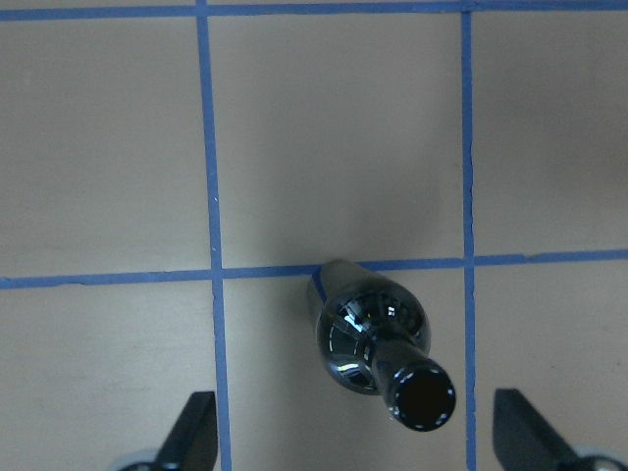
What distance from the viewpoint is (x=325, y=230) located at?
42.9 cm

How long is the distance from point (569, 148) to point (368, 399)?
31.1 cm

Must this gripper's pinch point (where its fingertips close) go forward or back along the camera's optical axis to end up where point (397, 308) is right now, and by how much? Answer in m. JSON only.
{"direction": "forward", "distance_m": 0.112}

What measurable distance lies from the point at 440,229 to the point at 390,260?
57 millimetres

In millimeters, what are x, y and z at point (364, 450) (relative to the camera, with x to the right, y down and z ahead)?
(45, 212, 444)

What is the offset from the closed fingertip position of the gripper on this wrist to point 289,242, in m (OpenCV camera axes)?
(-0.039, -0.051, 0.268)

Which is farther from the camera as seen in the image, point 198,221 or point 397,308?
point 198,221

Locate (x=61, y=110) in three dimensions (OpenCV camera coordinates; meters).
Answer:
(-0.233, -0.113, 0.410)

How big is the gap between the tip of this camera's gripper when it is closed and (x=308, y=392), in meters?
0.293

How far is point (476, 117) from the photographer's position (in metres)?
0.430

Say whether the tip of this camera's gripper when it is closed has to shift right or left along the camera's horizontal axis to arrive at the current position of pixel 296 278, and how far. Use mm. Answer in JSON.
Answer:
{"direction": "left", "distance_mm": 32}

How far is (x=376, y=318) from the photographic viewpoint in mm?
265

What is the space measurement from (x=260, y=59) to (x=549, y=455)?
39.0cm

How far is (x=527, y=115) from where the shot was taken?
433 millimetres

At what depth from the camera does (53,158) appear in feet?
1.352

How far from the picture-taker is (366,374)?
0.868 feet

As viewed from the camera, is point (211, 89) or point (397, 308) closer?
point (397, 308)

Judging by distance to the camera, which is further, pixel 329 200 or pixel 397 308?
pixel 329 200

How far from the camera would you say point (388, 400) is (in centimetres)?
19.6

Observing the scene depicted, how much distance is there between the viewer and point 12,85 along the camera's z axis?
406mm

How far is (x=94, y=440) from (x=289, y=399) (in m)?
0.188

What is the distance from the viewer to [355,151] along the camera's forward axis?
0.426 metres

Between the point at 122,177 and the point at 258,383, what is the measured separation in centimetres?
23.1

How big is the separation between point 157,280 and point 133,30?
8.96 inches

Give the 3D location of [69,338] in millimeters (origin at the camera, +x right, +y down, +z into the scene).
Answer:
(-232, 96, 422)
